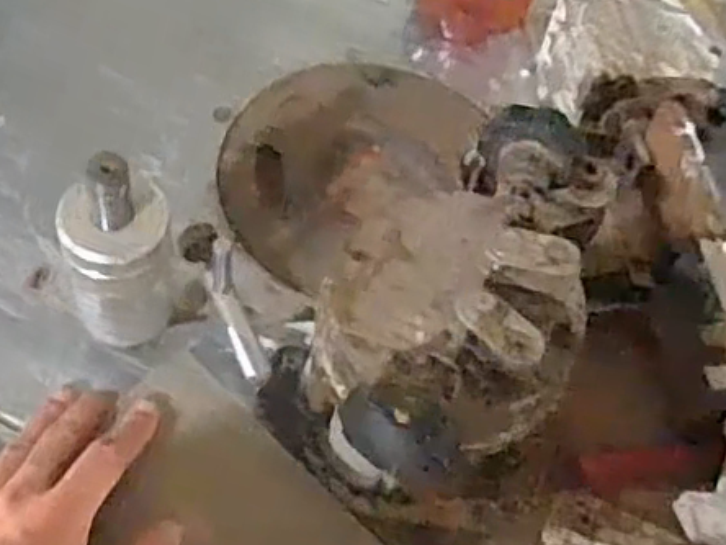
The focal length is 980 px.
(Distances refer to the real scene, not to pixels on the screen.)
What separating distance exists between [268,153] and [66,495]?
10.56 inches

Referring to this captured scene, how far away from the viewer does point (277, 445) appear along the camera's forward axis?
538 millimetres

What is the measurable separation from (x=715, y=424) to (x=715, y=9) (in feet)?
1.125

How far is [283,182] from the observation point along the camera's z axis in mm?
613

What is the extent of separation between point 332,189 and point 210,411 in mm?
170

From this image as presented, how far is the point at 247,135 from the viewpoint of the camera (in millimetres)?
633

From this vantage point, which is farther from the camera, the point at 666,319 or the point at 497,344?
the point at 666,319

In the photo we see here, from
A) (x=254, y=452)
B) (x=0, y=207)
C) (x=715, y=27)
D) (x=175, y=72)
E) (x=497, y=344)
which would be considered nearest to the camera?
(x=497, y=344)

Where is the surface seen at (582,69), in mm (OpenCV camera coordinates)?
(134, -125, 621)

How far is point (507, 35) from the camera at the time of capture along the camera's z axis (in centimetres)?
69.4

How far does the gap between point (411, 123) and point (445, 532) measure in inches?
11.35

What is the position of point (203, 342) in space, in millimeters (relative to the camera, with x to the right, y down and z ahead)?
(-91, 40, 552)

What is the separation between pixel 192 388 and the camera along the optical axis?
53.5 cm

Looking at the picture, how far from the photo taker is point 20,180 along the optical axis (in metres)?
0.599

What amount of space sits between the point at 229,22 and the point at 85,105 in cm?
12.5

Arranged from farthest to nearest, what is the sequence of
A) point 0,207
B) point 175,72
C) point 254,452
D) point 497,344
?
point 175,72 → point 0,207 → point 254,452 → point 497,344

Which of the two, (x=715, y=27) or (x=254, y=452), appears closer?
(x=254, y=452)

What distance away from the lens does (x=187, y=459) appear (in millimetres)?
517

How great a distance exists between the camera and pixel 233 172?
2.027 ft

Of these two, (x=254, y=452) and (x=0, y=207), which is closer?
(x=254, y=452)

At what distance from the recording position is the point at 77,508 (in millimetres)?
440

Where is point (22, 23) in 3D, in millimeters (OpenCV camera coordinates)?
(-238, -173, 668)

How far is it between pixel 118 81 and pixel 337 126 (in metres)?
0.152
